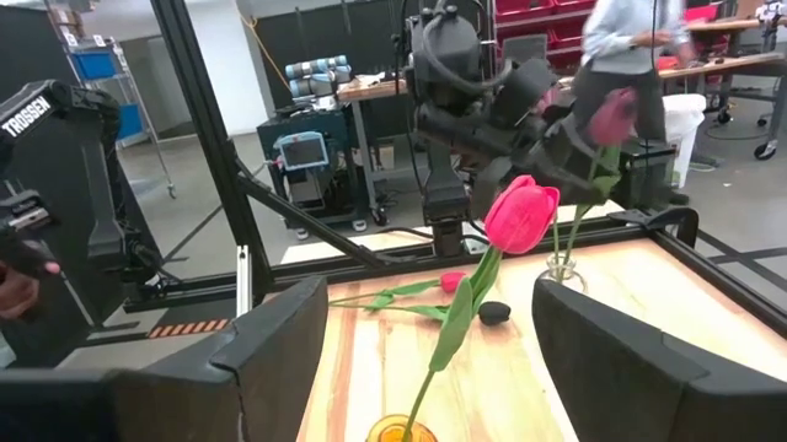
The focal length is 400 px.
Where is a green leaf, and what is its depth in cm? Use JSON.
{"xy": [458, 321], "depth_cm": 25.0}
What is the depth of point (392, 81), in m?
2.694
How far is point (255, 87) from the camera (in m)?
4.928
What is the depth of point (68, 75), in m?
2.375
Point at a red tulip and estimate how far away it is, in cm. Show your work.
Pixel: (518, 221)
Edges: (503, 250), (536, 185)
Span in the image = √((536 - 503)² + (250 - 185)²) = 73 px
True span ≈ 4.0 cm
Depth = focal length × true span / span in the image = 400 × 4.0 / 73 = 21.9 cm
